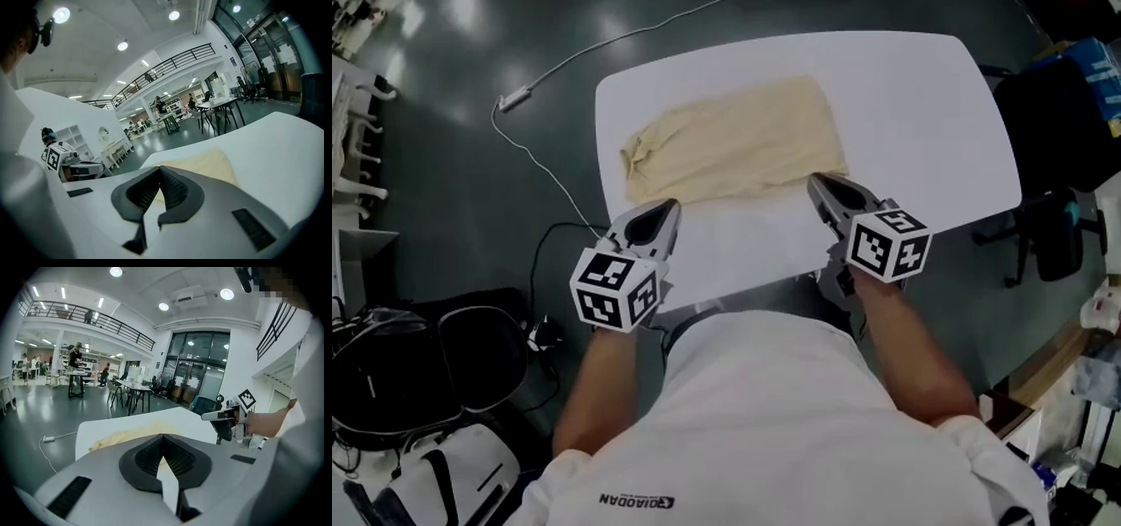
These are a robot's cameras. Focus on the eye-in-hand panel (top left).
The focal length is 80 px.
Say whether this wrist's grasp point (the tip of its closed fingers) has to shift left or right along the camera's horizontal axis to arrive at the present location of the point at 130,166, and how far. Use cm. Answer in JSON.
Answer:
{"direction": "left", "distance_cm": 95.4}

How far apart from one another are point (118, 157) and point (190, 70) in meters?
5.57

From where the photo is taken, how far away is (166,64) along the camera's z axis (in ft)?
12.54

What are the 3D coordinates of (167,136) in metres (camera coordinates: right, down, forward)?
(0.294, 0.337, 3.321)

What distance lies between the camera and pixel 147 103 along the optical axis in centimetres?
478.4

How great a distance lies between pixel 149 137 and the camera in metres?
4.45

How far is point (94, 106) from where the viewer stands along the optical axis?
2.51 meters

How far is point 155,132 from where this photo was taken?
16.359ft

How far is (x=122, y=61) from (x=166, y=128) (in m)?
5.53

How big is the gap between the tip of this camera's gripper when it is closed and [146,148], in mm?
3086

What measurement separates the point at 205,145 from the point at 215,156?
131 mm

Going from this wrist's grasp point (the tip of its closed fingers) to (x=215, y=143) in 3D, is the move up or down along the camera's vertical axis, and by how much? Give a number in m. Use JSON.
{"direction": "down", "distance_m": 0.044}

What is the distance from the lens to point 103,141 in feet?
8.19

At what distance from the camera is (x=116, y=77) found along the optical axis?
197.26 inches

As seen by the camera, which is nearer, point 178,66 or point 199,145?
point 199,145

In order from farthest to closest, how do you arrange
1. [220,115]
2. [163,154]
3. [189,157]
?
1. [220,115]
2. [163,154]
3. [189,157]

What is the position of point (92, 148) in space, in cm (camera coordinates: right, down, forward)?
(-222.6, 66.6, 197.6)

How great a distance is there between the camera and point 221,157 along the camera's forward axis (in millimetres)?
297

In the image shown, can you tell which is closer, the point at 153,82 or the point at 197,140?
the point at 197,140

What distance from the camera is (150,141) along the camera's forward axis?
143.08 inches

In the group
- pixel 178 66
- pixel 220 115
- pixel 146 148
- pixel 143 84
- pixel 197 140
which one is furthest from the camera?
pixel 143 84

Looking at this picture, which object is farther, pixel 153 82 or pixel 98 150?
pixel 153 82

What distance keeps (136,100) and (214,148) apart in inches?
207.27

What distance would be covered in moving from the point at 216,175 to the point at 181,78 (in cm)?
521.6

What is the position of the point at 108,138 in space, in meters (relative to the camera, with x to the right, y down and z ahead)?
(-2.131, 0.417, 2.755)

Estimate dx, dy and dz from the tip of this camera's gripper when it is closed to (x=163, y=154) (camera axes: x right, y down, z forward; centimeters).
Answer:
(3.2, 15.7, 48.4)

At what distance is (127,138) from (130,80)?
659.6cm
